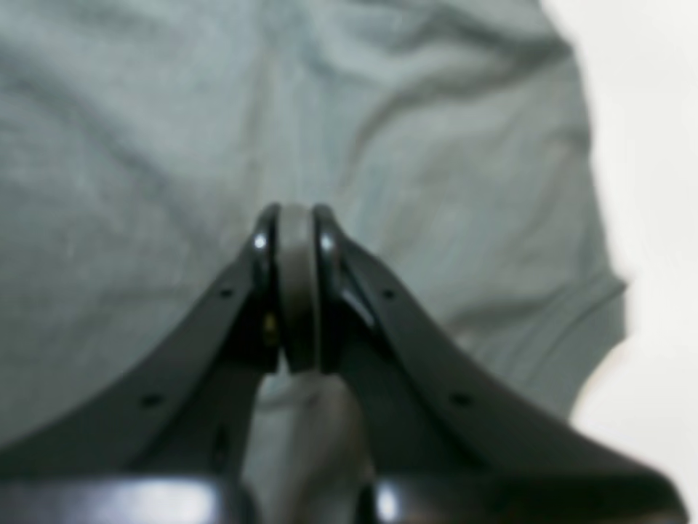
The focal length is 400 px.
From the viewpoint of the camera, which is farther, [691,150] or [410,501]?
[691,150]

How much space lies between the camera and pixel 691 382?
6.99 inches

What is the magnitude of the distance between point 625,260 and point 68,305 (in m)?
0.240

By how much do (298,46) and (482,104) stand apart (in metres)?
0.100

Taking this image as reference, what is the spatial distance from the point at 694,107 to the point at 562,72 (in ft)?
0.262

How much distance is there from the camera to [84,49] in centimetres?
17.0

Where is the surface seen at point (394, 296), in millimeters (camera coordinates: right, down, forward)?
(9, 7, 86)

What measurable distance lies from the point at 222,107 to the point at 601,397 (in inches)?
8.09

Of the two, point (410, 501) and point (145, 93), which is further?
point (145, 93)

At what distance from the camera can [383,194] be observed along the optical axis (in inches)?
7.33

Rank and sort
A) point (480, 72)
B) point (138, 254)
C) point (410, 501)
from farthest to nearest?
point (480, 72), point (138, 254), point (410, 501)

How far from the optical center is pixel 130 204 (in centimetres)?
16.1

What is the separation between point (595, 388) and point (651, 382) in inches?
0.96

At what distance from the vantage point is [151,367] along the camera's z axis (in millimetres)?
61

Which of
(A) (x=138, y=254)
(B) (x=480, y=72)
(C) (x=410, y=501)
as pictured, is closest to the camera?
(C) (x=410, y=501)

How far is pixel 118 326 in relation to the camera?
149 millimetres

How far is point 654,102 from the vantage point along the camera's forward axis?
0.233 m

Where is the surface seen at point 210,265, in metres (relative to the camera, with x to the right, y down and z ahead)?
(-0.059, 0.001, 0.163)

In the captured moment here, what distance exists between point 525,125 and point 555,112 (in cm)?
1.9

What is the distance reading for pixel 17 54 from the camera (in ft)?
0.520

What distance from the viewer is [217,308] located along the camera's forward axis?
79 millimetres

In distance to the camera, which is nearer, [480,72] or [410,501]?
[410,501]

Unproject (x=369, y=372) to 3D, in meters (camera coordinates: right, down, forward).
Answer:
(0.004, 0.022, 0.082)
